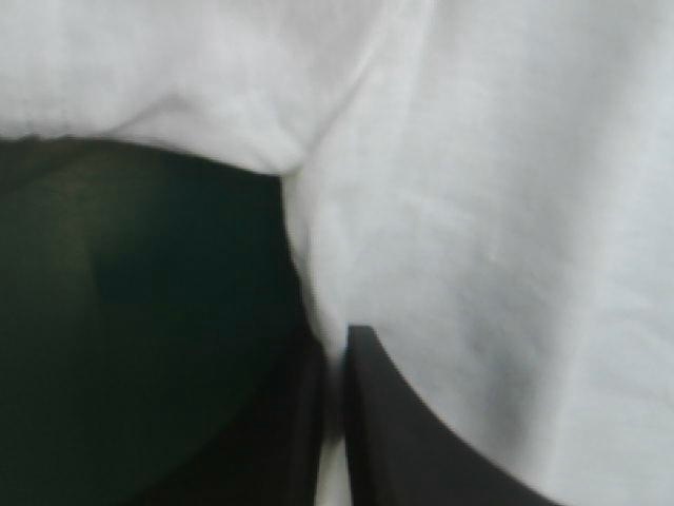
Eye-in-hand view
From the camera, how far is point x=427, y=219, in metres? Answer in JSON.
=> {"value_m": 0.112}
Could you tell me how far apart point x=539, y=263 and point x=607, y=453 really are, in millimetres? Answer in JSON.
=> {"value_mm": 59}
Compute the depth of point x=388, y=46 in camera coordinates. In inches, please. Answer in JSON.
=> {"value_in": 3.9}
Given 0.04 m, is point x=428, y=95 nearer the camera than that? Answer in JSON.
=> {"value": false}
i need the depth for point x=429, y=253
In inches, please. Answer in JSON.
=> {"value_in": 4.5}
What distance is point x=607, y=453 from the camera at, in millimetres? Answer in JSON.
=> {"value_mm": 135}
